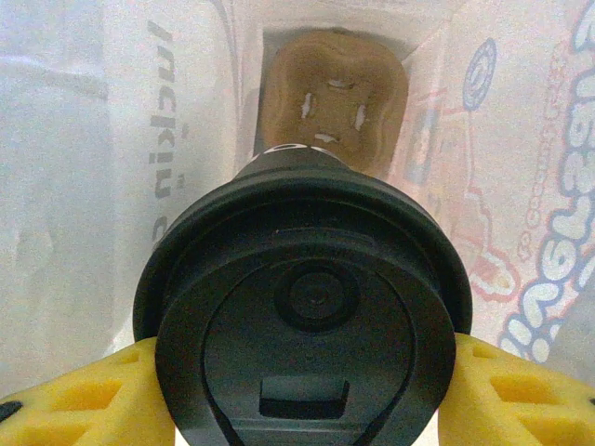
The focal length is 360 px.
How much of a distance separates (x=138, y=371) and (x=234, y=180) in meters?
0.046

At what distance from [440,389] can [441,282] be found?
0.025 m

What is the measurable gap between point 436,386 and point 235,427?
49mm

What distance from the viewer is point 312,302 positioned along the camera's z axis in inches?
3.11

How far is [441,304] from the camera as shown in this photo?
7.6cm

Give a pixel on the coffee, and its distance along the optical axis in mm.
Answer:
(307, 297), 78 mm

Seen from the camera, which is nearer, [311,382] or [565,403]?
[565,403]

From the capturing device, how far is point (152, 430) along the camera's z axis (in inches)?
3.14

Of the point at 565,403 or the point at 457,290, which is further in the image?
the point at 457,290

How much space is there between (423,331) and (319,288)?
0.024 m

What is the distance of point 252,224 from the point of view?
7.7 cm

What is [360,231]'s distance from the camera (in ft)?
0.248

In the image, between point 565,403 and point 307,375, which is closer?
point 565,403

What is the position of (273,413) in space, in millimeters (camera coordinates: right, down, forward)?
(-6, 46, 87)

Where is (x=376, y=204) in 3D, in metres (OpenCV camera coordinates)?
(0.017, -0.004, 0.080)

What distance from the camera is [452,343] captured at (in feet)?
0.261

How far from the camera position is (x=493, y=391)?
67 millimetres

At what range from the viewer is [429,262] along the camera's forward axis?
0.085 meters

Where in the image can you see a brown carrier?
[335, 93]
